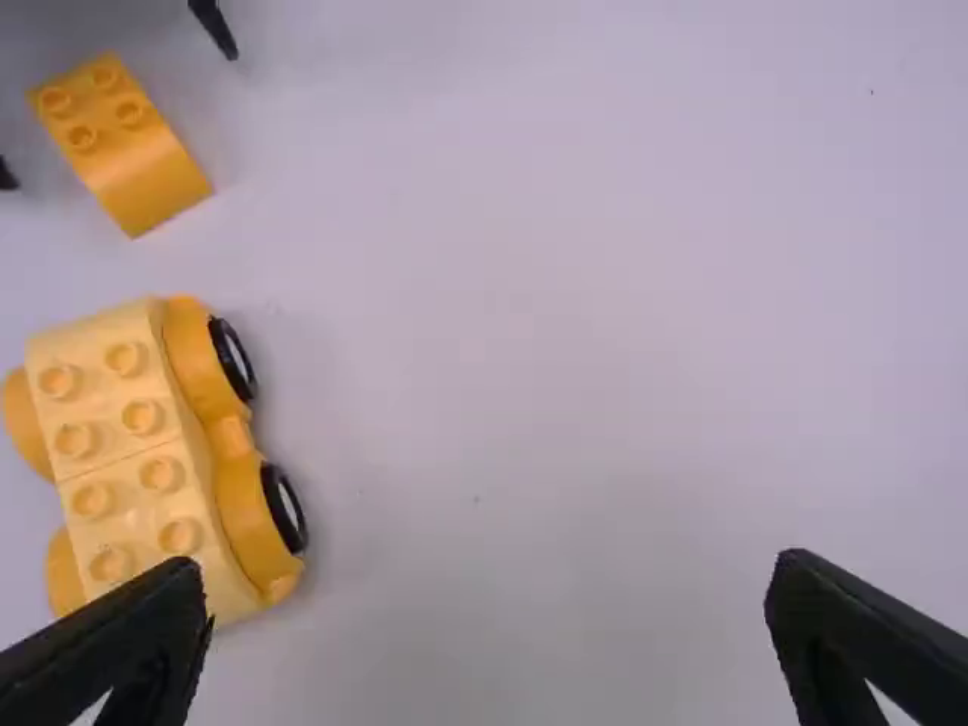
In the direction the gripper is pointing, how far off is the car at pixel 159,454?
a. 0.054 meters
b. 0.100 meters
a.
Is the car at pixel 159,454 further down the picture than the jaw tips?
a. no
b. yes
a.
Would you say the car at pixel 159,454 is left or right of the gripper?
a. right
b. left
b.
